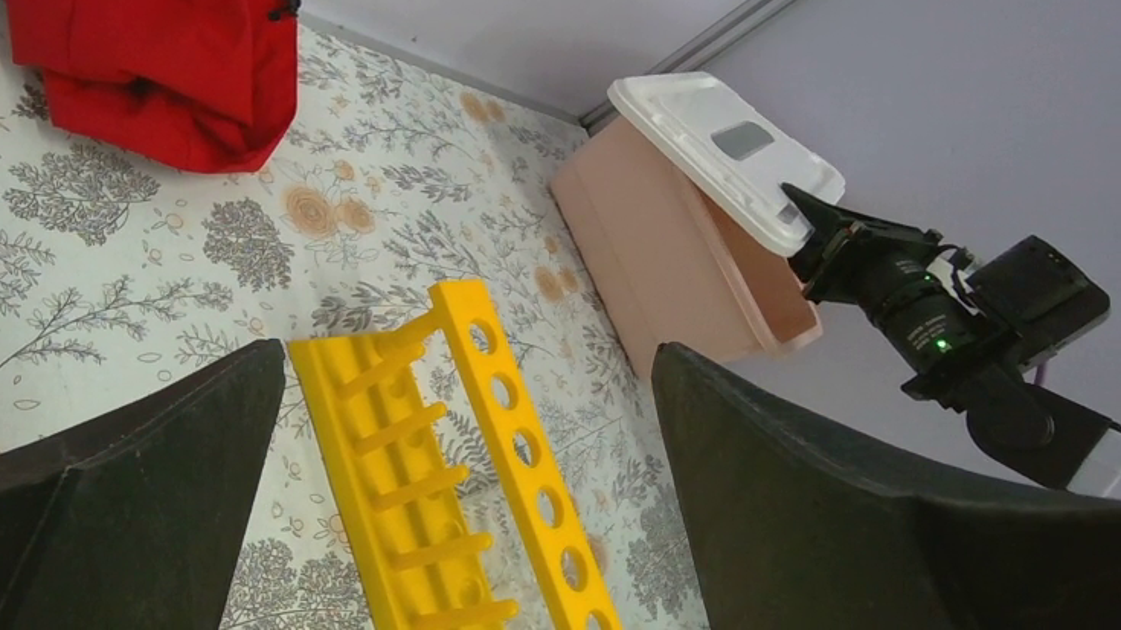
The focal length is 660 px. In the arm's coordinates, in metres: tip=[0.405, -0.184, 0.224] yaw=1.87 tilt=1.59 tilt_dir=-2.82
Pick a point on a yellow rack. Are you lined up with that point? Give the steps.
Yellow rack: pixel (415, 546)
Where the gripper would land, going straight down: (102, 565)
Offset right in the picture ≈ 0.151 m
Offset up in the picture ≈ 0.041 m
Picture right, in the arm's axes = (cos(yaw), sin(yaw)) = (cos(1.87), sin(1.87)) = (-0.295, 0.956)
Picture up, in the arm's axes = (-sin(yaw), cos(yaw)) = (-0.956, -0.295)
Move = offset right × picture right + offset up × picture up = 0.151 × (-0.295, 0.956) + 0.041 × (-0.956, -0.295) = (-0.084, 0.132) m
Target = tip + move = (0.405, -0.184) + (-0.084, 0.132) = (0.321, -0.052) m
Distance to move = √((-0.084)² + 0.132²) = 0.156 m
Lined up (within 0.02 m)? 0.156 ≥ 0.02, so no
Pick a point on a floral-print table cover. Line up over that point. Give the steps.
Floral-print table cover: pixel (60, 270)
Where the gripper would land, going straight down: (102, 565)
Offset right in the picture ≈ -0.065 m
Offset up in the picture ≈ 0.115 m
Picture right, in the arm's axes = (cos(yaw), sin(yaw)) = (cos(1.87), sin(1.87)) = (-0.295, 0.956)
Picture up, in the arm's axes = (-sin(yaw), cos(yaw)) = (-0.956, -0.295)
Move = offset right × picture right + offset up × picture up = -0.065 × (-0.295, 0.956) + 0.115 × (-0.956, -0.295) = (-0.091, -0.096) m
Target = tip + move = (0.405, -0.184) + (-0.091, -0.096) = (0.314, -0.280) m
Distance to move = √((-0.091)² + (-0.096)²) = 0.132 m
Lined up to begin with (within 0.02 m)? 0.132 ≥ 0.02, so no
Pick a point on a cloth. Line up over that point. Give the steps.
Cloth: pixel (150, 3)
Where the gripper would land, going straight down: (102, 565)
Offset right in the picture ≈ -0.096 m (as if seen from straight overhead; perspective puts the point's pixel right of the landing spot)
Offset up in the picture ≈ 0.249 m
Picture right, in the arm's axes = (cos(yaw), sin(yaw)) = (cos(1.87), sin(1.87)) = (-0.295, 0.956)
Picture up, in the arm's axes = (-sin(yaw), cos(yaw)) = (-0.956, -0.295)
Move = offset right × picture right + offset up × picture up = -0.096 × (-0.295, 0.956) + 0.249 × (-0.956, -0.295) = (-0.210, -0.165) m
Target = tip + move = (0.405, -0.184) + (-0.210, -0.165) = (0.195, -0.349) m
Distance to move = √((-0.210)² + (-0.165)²) = 0.267 m
Lined up to begin with (within 0.02 m)? 0.267 ≥ 0.02, so no
